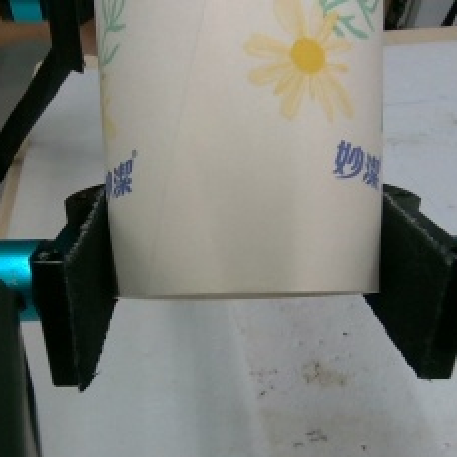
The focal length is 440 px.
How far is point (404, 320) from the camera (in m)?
0.088
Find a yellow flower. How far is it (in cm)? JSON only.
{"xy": [302, 68], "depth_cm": 7.4}
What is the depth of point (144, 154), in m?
0.082
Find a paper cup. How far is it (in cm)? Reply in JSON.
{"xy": [242, 80], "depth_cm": 7.4}
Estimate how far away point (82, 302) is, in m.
0.082
